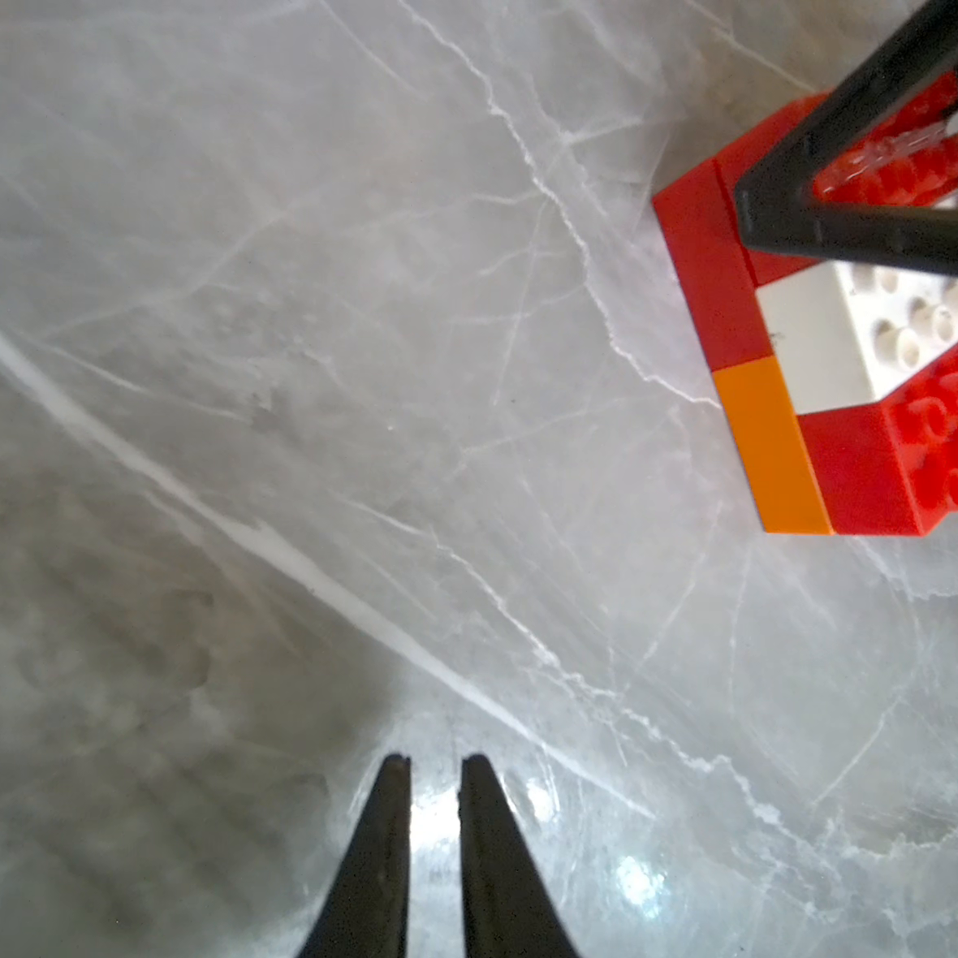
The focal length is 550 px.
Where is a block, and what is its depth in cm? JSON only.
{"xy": [753, 390], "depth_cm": 14.7}
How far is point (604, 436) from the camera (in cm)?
14.0
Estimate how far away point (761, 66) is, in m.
0.171
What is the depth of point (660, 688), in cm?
14.3
